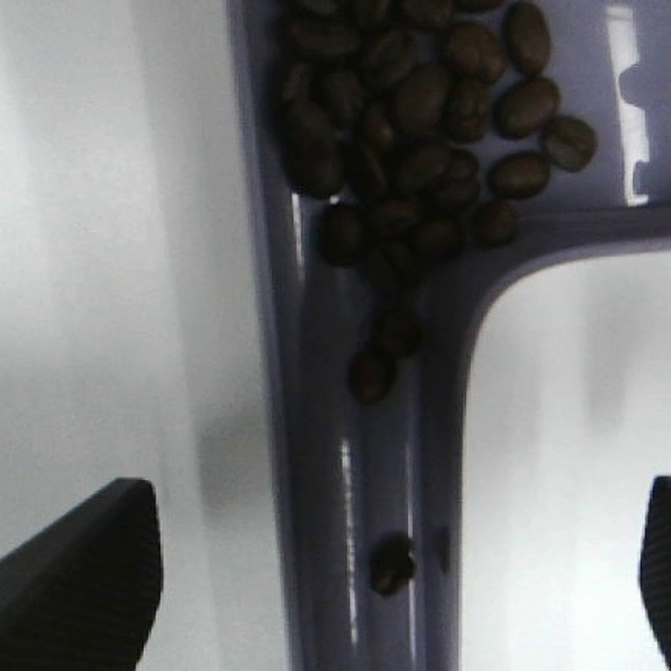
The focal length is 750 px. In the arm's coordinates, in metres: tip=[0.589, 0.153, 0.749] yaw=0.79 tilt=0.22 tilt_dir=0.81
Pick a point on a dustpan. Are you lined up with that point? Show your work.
Dustpan: pixel (375, 306)
Spot straight below the gripper: (361, 432)
Offset right in the picture ≈ 0.003 m
Offset up in the picture ≈ 0.025 m
Picture right, in the arm's axes = (cos(yaw), sin(yaw)) = (cos(0.79), sin(0.79)) = (0.704, 0.710)
Picture up, in the arm's axes = (-sin(yaw), cos(yaw)) = (-0.710, 0.704)
Move = offset right · picture right + offset up · picture up = 0.003 · (0.704, 0.710) + 0.025 · (-0.710, 0.704) = (-0.016, 0.020) m
Goal = tip + move = (0.589, 0.153) + (-0.016, 0.020) = (0.573, 0.173) m
Distance to move = √((-0.016)² + 0.020²) = 0.026 m
Lined up (within 0.02 m)? 0.026 ≥ 0.02, so no
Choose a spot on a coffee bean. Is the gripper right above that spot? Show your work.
Coffee bean: pixel (421, 123)
Spot straight below the gripper: (361, 432)
Offset right in the picture ≈ 0.011 m
Offset up in the picture ≈ 0.060 m
Picture right, in the arm's axes = (cos(yaw), sin(yaw)) = (cos(0.79), sin(0.79)) = (0.704, 0.710)
Picture up, in the arm's axes = (-sin(yaw), cos(yaw)) = (-0.710, 0.704)
Move = offset right · picture right + offset up · picture up = 0.011 · (0.704, 0.710) + 0.060 · (-0.710, 0.704) = (-0.035, 0.050) m
Goal = tip + move = (0.589, 0.153) + (-0.035, 0.050) = (0.554, 0.203) m
Distance to move = √((-0.035)² + 0.050²) = 0.061 m
Lined up (within 0.02 m)? 0.061 ≥ 0.02, so no
